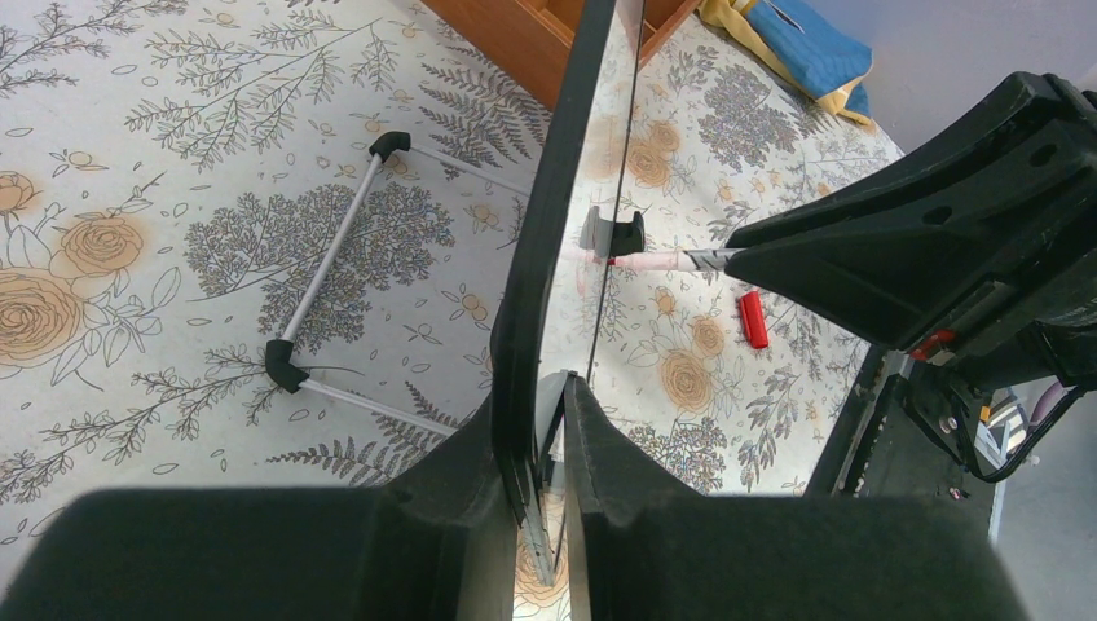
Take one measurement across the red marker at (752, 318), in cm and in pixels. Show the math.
Real size ≈ 4.0 cm
Opposite edges: (747, 293), (758, 348)
Size in pixels = sqrt((758 - 747)^2 + (348 - 293)^2) = 56 px
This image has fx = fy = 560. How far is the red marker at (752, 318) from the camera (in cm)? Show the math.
Distance from the camera = focal length * real size / size in pixels = 560 * 4.0 / 56 = 40.0 cm
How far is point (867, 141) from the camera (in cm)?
60.4
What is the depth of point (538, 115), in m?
0.385
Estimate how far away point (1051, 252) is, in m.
0.195
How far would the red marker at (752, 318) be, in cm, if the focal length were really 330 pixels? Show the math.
Distance from the camera = focal length * real size / size in pixels = 330 * 4.0 / 56 = 23.6 cm
